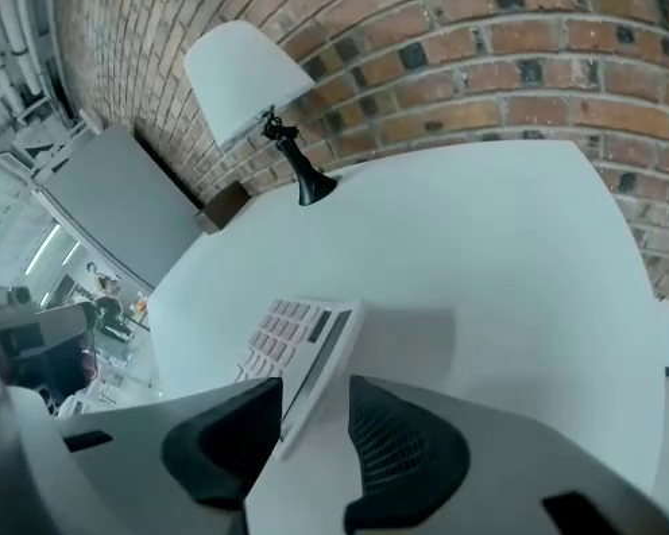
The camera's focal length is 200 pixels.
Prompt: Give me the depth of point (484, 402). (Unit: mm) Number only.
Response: 104

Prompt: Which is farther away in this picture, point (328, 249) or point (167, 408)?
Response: point (328, 249)

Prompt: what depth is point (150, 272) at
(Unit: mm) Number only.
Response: 793

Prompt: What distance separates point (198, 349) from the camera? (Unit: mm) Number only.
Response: 274

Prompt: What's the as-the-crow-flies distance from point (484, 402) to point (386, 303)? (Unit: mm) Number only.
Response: 115

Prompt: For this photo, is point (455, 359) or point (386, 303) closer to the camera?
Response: point (455, 359)

